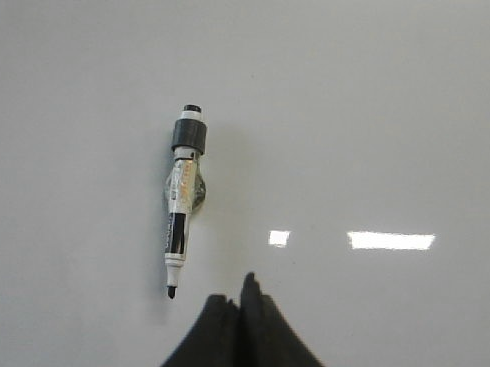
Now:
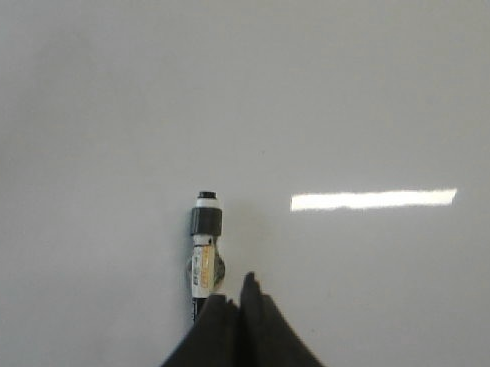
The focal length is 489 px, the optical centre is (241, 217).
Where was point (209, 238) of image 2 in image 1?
[192, 152]
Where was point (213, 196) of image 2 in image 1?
[198, 110]
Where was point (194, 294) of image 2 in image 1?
[172, 209]
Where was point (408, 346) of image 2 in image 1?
[391, 290]
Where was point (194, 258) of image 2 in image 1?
[174, 172]
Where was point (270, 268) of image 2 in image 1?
[252, 203]
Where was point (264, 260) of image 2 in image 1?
[246, 194]
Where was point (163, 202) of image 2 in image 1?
[146, 129]
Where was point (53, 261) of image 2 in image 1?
[24, 181]
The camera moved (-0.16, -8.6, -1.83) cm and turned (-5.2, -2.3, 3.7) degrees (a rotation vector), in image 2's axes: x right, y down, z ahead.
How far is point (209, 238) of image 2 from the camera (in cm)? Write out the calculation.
Match in image 1: (192, 152)
Lens distortion: small
Without the rotation = (192, 152) rotated by (5.2, 2.3, -3.7) degrees = (206, 109)
Disparity in y = 109 - 238 = -129 px
Pixels from centre = 109 - 217 = -108 px
Depth = (focal length * move down - pixels from centre * move ahead) / disparity = (489 * (-8.6) - (-108) * (-1.83)) / (-129) = (-4205.4 - 197.64) / (-129) = -4403.04 / (-129) = 34.1 cm
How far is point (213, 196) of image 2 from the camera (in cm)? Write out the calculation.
Match in image 1: (198, 110)
Lens distortion: small
Without the rotation = (198, 110) rotated by (5.2, 2.3, -3.7) degrees = (209, 65)
Disparity in y = 65 - 196 = -131 px
Pixels from centre = 65 - 217 = -152 px
Depth = (focal length * move down - pixels from centre * move ahead) / disparity = (489 * (-8.6) - (-152) * (-1.83)) / (-131) = (-4205.4 - 278.16) / (-131) = -4483.56 / (-131) = 34.2 cm
